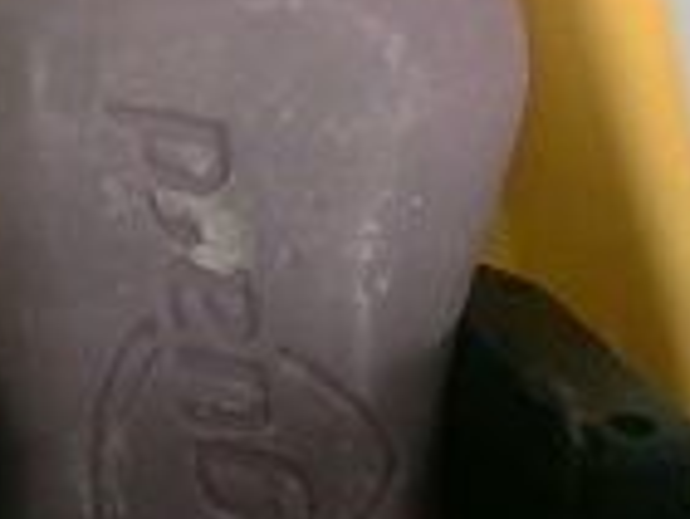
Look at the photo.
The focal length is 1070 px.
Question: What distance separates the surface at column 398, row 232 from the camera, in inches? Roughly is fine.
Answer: about 3 inches

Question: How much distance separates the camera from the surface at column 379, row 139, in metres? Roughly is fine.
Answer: about 0.08 metres

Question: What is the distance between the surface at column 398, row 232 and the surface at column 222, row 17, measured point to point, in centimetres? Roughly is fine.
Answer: about 2 centimetres

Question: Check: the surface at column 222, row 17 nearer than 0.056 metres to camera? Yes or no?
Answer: no

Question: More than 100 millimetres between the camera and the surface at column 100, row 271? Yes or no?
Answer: no

